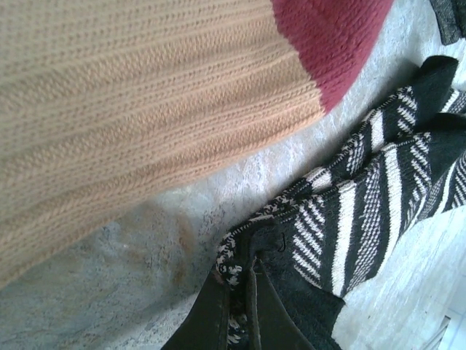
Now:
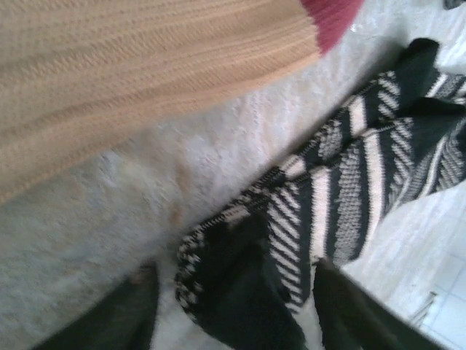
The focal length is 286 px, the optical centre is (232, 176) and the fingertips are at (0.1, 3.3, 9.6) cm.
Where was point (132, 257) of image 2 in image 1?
[133, 323]
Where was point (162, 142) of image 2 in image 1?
[163, 205]
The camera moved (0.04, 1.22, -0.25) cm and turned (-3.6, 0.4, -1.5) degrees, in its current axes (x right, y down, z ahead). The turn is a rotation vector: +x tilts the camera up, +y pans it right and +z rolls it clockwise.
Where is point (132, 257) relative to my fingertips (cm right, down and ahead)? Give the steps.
Same point in image 1: (133, 323)
Lens distortion: small
With the camera's turn undone = (133, 323) rotated by (3.6, -0.4, 1.5) degrees = (130, 299)
Parallax in y = 299 - 257 = 42 px
Pixels from centre = 299 - 176 = 123 px
Depth = (focal length * move down - pixels from centre * move ahead) / parallax = (286 * 1.22 - 123 * (-0.25)) / 42 = (348.92 - (-30.75)) / 42 = 379.67 / 42 = 9.0 cm
Right of the camera = (x - centre x) * depth / focal length = (132 - 232) * 9.0 / 286 = -3.1 cm
Down from the camera = (y - centre y) * depth / focal length = (257 - 176) * 9.0 / 286 = 2.5 cm
From the fingertips = (right, down, depth) - fingertips = (-3.1, 2.5, 9.0) - (0.1, 3.3, 9.6) = (-3.2, -0.8, -0.6) cm
Between the fingers? maybe
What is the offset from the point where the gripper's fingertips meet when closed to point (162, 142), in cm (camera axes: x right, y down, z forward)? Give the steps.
Same point in image 1: (163, 205)
Lens distortion: small
With the camera's turn undone = (163, 205) rotated by (3.6, -0.4, 1.5) degrees = (161, 185)
Parallax in y = 185 - 142 = 43 px
Pixels from centre = 185 - 176 = 9 px
Depth = (focal length * move down - pixels from centre * move ahead) / parallax = (286 * 1.22 - 9 * (-0.25)) / 43 = (348.92 - (-2.25)) / 43 = 351.17 / 43 = 8.2 cm
Right of the camera = (x - centre x) * depth / focal length = (162 - 232) * 8.2 / 286 = -2.0 cm
Down from the camera = (y - centre y) * depth / focal length = (142 - 176) * 8.2 / 286 = -1.0 cm
From the fingertips = (right, down, depth) - fingertips = (-2.0, -1.0, 8.2) - (0.1, 3.3, 9.6) = (-2.1, -4.3, -1.4) cm
Between the fingers? no
